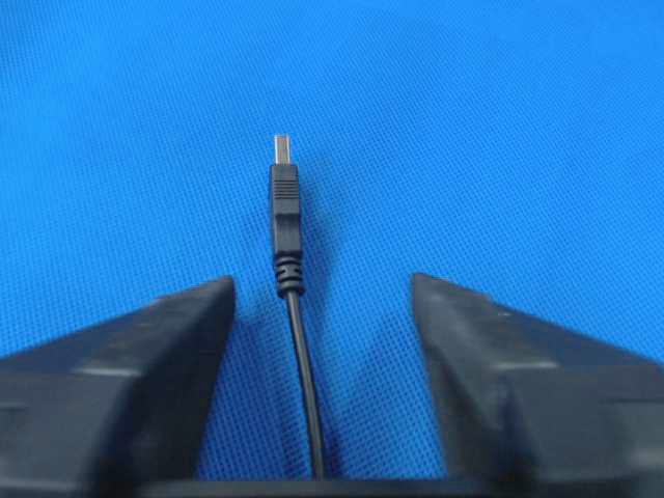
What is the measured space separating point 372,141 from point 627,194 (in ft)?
0.25

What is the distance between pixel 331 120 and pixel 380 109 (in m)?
0.02

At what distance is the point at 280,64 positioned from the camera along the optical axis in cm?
22.1

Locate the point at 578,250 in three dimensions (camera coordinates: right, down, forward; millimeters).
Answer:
(68, -2, 183)

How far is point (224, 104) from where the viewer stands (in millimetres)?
211

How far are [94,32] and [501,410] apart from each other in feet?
0.63

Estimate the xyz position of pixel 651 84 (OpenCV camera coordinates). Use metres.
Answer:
(0.104, -0.056, 0.217)

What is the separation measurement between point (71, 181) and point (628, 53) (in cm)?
18.3

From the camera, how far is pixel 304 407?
14.9cm

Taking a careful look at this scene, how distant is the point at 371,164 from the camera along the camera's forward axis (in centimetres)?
19.9

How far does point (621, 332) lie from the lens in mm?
170

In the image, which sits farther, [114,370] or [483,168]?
[483,168]

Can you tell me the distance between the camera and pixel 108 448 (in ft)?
0.30

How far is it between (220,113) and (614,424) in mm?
159

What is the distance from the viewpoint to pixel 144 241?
18.3 centimetres

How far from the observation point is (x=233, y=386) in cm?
16.1

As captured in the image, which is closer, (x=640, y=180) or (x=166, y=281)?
(x=166, y=281)

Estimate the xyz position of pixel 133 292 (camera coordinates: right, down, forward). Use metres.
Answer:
(-0.050, 0.009, 0.174)

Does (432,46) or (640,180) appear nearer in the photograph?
(640,180)

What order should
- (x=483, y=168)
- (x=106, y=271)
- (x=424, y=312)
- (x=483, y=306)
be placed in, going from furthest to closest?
(x=483, y=168)
(x=106, y=271)
(x=424, y=312)
(x=483, y=306)

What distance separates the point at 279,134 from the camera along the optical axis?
0.20 meters

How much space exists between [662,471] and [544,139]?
0.473 ft

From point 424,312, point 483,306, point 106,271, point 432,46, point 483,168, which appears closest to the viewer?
point 483,306
